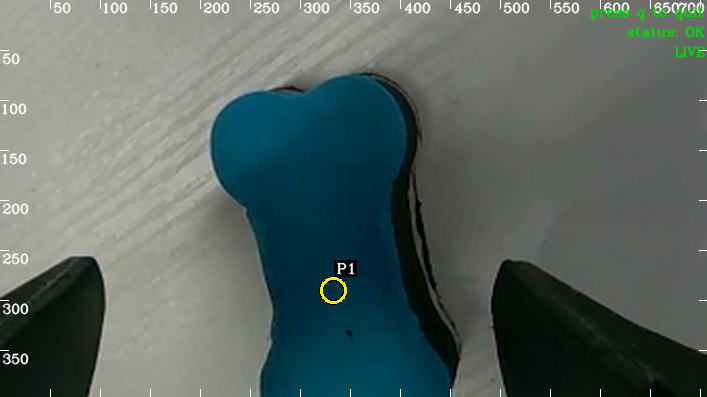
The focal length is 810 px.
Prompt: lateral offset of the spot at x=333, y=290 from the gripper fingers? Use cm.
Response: right by 1.0cm

